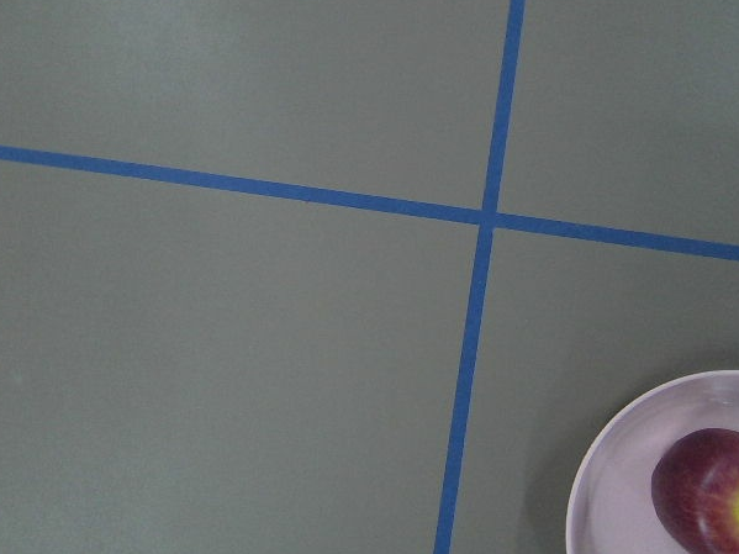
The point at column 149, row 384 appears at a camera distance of 0.396 m.
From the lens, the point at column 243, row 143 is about 0.400 m away.
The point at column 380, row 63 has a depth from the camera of 0.395 m.
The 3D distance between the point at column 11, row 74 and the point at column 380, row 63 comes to 0.268 m.
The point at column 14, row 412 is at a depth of 0.403 m.
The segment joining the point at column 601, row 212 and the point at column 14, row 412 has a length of 0.426 m.
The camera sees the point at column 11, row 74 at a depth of 0.419 m.
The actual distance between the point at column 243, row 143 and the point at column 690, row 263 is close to 0.309 m.
